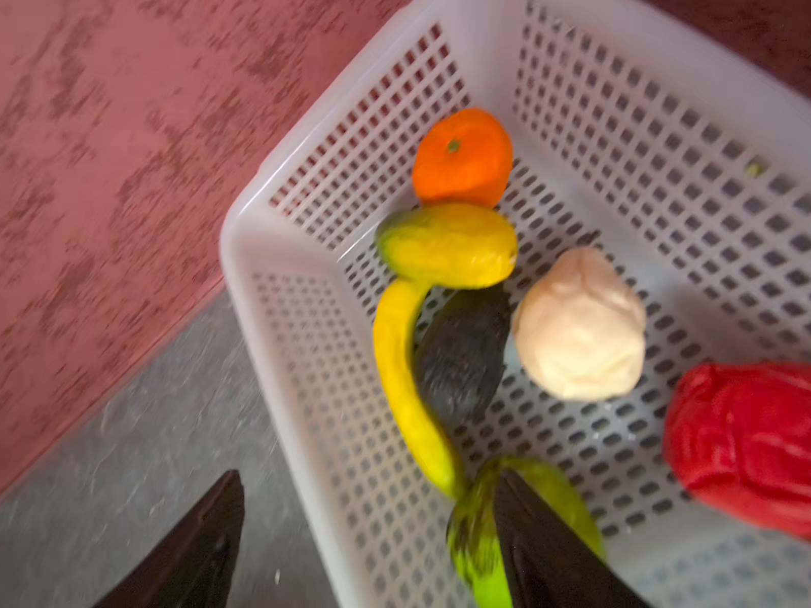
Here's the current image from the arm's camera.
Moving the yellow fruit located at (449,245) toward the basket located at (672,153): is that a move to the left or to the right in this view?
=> Right.
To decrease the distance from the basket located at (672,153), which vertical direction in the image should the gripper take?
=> Up.
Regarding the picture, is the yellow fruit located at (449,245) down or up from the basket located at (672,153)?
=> Down.
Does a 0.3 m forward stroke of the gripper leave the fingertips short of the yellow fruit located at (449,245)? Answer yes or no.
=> No.
